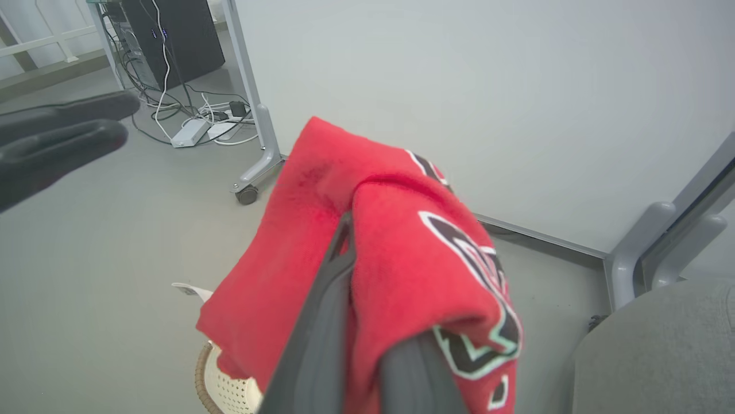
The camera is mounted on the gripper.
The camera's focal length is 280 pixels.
the depth at the point at (x=82, y=310), in millimeters? Don't use digits.
six hundred eight millimetres

Work out how far the point at (x=108, y=365) is from the camera's viewpoint. Answer in millimeters. Don't use digits.
five hundred twenty-one millimetres

Of the point at (x=413, y=103) and the point at (x=112, y=45), which is a longer way from the camera?
the point at (x=112, y=45)

Depth of the point at (x=325, y=215) from the viewer, in millimeters? Don't use digits.
one hundred eight millimetres

What's the distance from my viewpoint to the point at (x=389, y=107), in millimeters? Don't use digits.
six hundred twenty-six millimetres

